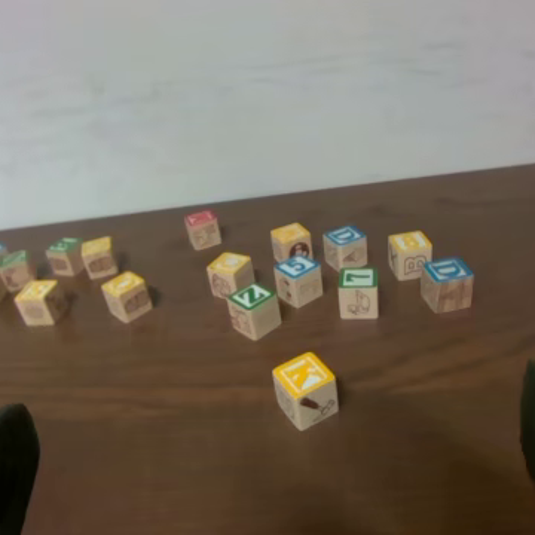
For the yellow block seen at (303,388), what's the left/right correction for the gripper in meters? 0.02 to the right
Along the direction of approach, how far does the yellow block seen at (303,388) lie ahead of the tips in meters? 0.17
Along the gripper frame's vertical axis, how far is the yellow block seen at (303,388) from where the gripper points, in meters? 0.12 down
